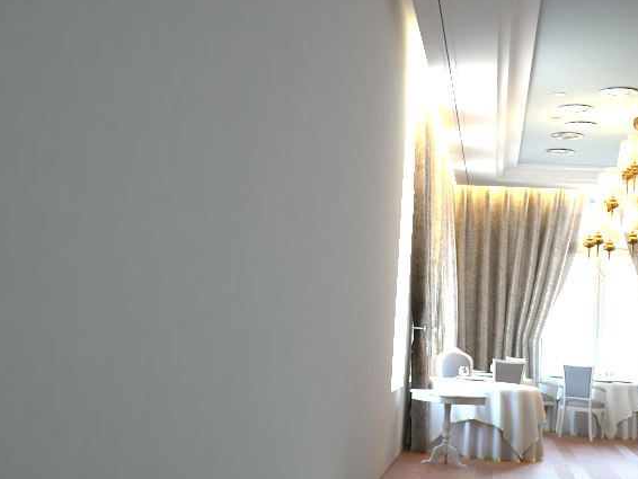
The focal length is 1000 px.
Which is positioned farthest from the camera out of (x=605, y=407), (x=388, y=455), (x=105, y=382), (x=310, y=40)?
(x=605, y=407)

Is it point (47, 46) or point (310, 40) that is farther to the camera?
point (310, 40)

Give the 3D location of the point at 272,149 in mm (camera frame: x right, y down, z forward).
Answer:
(-206, -396, 4379)

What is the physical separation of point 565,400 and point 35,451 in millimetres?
13918

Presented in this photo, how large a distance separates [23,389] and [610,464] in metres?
11.1

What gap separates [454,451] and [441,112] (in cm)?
404

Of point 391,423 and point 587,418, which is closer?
point 391,423

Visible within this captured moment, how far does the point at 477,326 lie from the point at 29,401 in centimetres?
1603

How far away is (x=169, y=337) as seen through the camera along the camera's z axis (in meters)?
3.10

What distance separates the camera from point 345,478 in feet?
23.8

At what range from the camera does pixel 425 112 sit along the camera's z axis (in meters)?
11.8

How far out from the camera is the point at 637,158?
12.6 m

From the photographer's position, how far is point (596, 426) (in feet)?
52.1

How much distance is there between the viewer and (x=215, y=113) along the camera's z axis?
11.4 ft

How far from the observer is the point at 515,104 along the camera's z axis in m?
12.5

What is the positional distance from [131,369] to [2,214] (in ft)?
2.95

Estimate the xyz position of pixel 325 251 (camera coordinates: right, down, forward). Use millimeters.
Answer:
(34, 72, 5894)

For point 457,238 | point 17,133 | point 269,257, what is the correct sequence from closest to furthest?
1. point 17,133
2. point 269,257
3. point 457,238

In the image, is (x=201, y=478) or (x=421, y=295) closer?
(x=201, y=478)

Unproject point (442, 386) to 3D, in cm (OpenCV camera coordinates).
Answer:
(144, 172, 1197)

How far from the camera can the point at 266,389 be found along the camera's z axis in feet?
14.8

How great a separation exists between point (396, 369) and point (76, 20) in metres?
9.70

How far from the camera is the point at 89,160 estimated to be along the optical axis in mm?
2408
